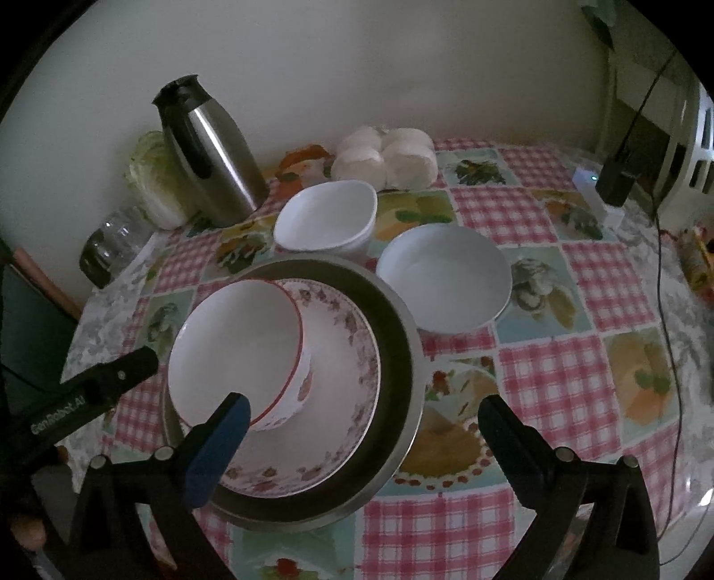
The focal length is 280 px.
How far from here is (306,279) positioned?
0.768 ft

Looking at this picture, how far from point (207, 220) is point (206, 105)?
0.237m

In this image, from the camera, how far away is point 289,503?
14.2 cm

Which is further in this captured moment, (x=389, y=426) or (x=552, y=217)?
(x=552, y=217)

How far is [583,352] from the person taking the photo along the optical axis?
0.202 meters

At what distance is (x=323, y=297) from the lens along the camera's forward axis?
0.228 metres

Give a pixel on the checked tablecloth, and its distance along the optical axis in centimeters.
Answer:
[558, 379], 19.8 centimeters

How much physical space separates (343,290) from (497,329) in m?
0.148

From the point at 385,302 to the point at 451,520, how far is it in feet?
0.601

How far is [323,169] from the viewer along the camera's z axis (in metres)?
0.391

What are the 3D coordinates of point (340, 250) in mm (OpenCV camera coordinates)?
(-20, -60, 247)

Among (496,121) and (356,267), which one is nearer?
(356,267)

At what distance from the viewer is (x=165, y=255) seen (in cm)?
42.3

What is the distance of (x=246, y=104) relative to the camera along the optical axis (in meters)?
0.393

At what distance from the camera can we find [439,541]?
15.3 cm

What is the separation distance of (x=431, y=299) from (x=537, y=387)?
0.419 ft

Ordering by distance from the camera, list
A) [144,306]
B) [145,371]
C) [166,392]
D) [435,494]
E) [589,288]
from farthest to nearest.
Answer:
[144,306], [589,288], [166,392], [435,494], [145,371]

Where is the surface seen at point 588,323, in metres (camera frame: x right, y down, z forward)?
(0.236, 0.009, 0.214)
